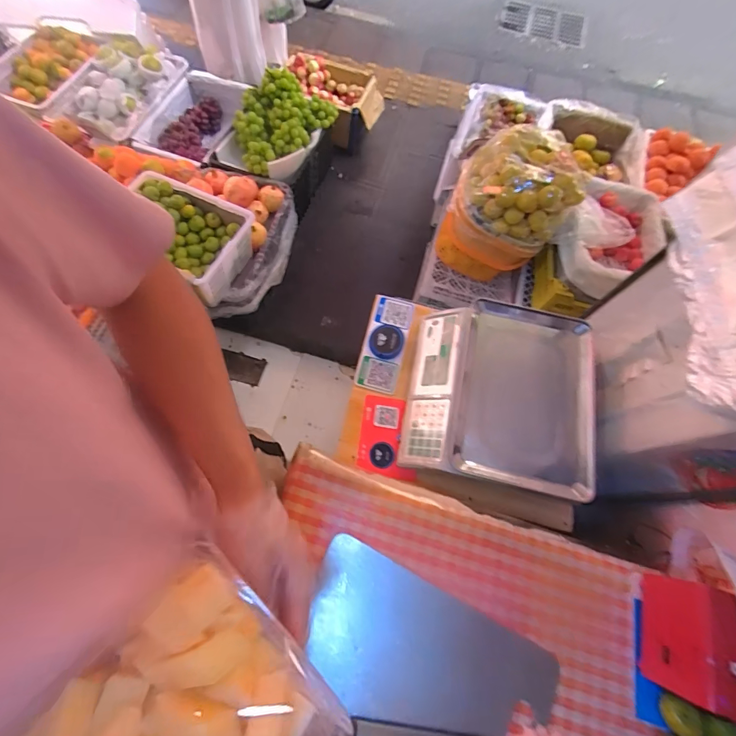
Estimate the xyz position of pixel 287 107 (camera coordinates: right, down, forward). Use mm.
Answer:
(-312, -1002, 1452)

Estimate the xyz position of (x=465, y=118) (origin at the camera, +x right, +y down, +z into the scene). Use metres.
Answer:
(0.353, -0.913, 1.419)

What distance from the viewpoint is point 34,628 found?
21.6cm

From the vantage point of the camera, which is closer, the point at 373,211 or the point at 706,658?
the point at 706,658

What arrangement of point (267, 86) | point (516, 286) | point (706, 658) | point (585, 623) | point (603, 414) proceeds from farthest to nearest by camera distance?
point (267, 86) > point (516, 286) > point (603, 414) > point (585, 623) > point (706, 658)

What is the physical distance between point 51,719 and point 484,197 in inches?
45.86

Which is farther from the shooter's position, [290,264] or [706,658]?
[290,264]

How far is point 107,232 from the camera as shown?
258mm

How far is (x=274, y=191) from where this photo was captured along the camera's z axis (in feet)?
4.49

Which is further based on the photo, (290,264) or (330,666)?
(290,264)

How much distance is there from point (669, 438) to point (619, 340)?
208 mm

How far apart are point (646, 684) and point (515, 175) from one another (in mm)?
992

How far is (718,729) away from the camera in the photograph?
1.840 ft

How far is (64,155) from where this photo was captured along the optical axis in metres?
0.21

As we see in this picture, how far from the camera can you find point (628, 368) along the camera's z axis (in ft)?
2.52

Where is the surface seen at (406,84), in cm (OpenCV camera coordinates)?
(19.9, -151.2, 203.3)

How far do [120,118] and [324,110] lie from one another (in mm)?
909

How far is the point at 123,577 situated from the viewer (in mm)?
266

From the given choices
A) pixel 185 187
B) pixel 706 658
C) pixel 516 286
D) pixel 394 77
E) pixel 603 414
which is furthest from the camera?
pixel 394 77

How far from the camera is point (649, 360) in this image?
71.3cm

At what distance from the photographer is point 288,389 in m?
1.54

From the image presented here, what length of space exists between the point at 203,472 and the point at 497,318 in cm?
61.7

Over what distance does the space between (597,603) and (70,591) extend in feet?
2.16
